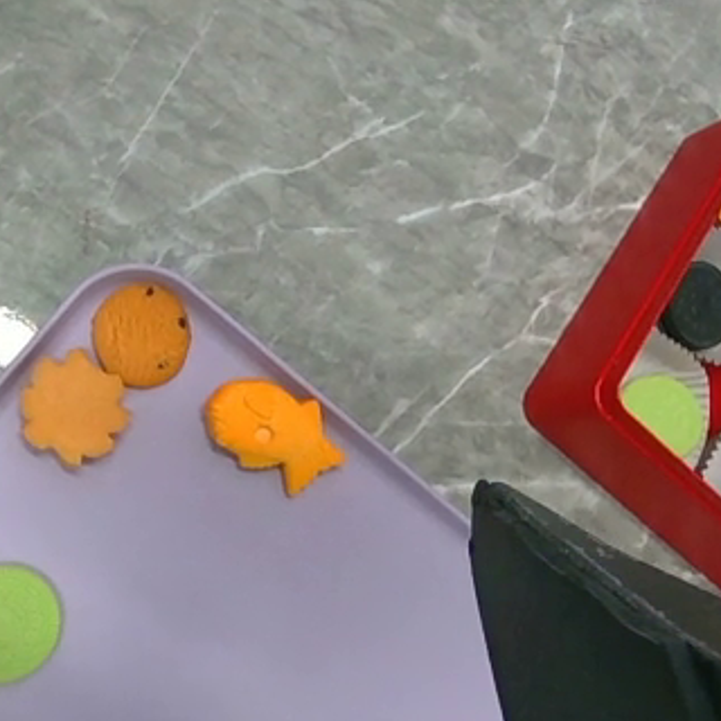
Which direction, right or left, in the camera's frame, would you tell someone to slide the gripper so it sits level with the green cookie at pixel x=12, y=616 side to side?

left

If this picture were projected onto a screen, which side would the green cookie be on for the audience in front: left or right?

left

